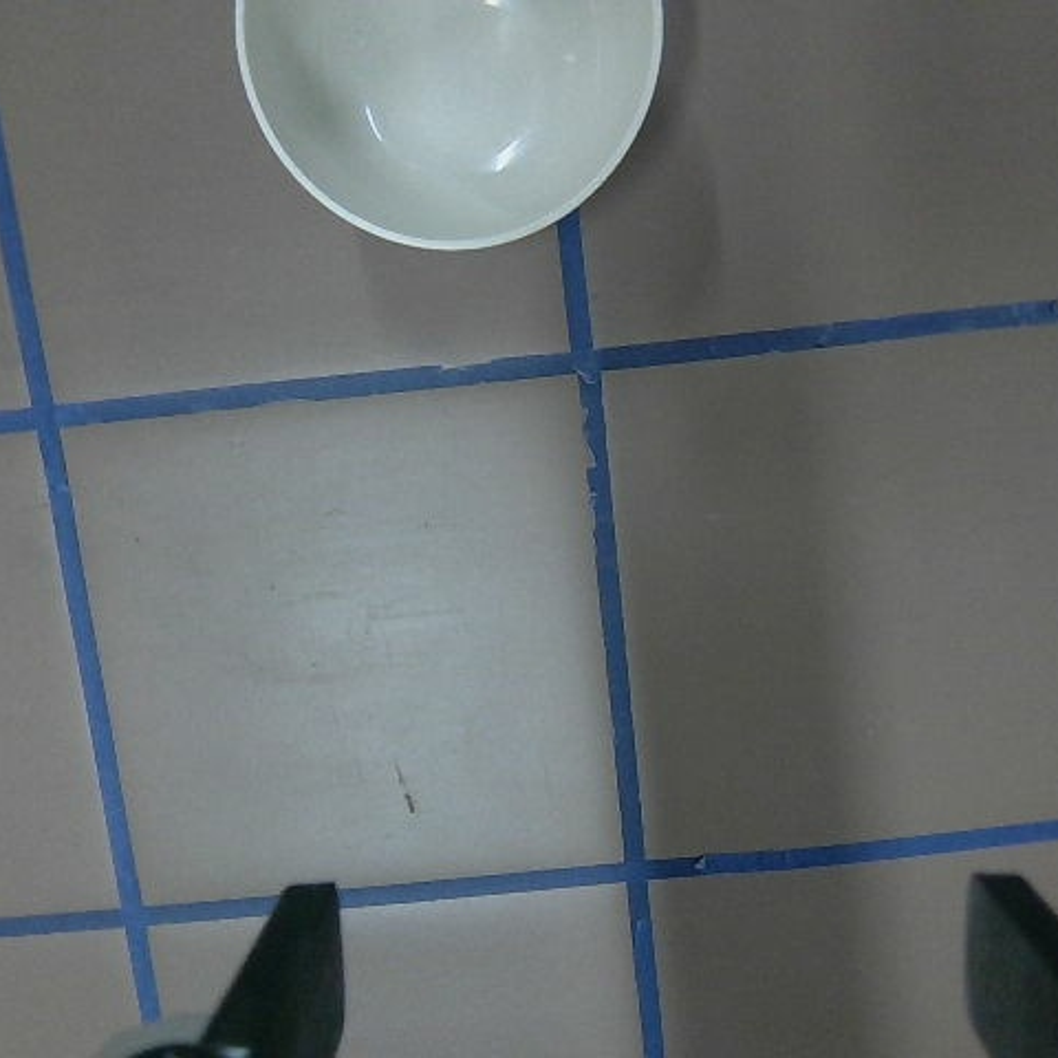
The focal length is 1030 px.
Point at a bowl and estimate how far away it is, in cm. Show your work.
Location: (446, 122)
Edges: (261, 124), (640, 124)
Size in the image = 640 - 261 = 379 px
True size ≈ 14.3 cm
Distance from the camera = focal length × true size / size in the image = 1030 × 14.3 / 379 = 38.9 cm
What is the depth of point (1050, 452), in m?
0.45
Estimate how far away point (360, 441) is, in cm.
45.6
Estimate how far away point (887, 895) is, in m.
0.49
